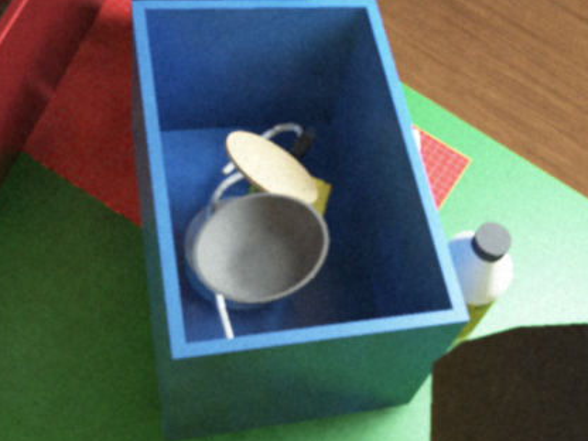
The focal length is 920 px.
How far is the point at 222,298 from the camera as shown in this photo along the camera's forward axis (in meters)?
0.75

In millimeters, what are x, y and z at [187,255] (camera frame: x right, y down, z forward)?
(-88, 29, 785)

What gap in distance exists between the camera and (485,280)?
2.349ft

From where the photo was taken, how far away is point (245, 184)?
85.7 cm

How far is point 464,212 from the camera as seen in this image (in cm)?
88.3

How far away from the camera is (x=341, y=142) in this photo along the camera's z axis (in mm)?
880

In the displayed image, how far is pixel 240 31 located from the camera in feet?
2.52

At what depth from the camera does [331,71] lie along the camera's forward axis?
0.84 metres

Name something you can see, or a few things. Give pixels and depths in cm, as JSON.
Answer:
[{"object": "coaster", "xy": [269, 167], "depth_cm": 73.5}, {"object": "bowl", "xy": [260, 248], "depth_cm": 70.2}]

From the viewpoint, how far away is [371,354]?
2.128 ft

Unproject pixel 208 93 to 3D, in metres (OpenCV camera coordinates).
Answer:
(-0.077, -0.114, 0.835)
